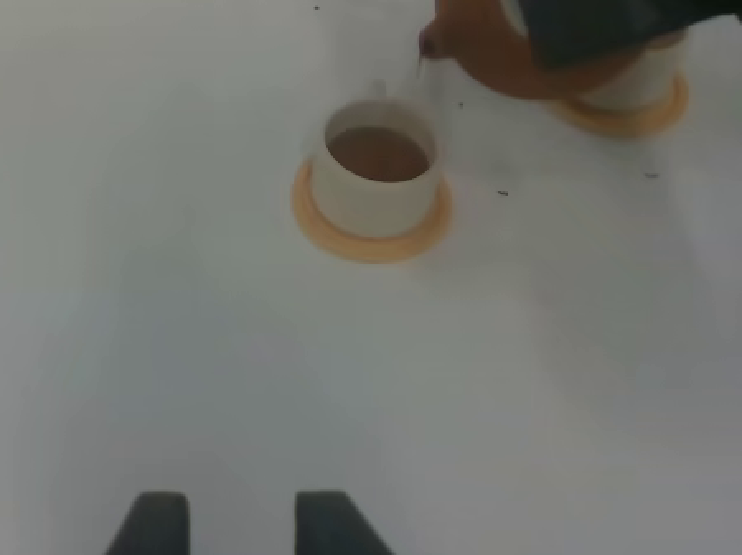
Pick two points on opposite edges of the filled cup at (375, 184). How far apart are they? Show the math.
Physical size ≈ 5.3 cm
Edges: (375, 101), (375, 237)
Apparent size = 237 − 101 = 136 px
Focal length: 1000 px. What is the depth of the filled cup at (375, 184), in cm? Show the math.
Depth = focal length × physical size / apparent size = 1000 × 5.3 / 136 = 39.0 cm
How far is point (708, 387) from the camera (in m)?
0.36
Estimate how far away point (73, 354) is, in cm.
36.7
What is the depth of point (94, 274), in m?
0.39
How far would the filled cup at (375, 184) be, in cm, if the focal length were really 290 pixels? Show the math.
Depth = focal length × physical size / apparent size = 290 × 5.3 / 136 = 11.3 cm
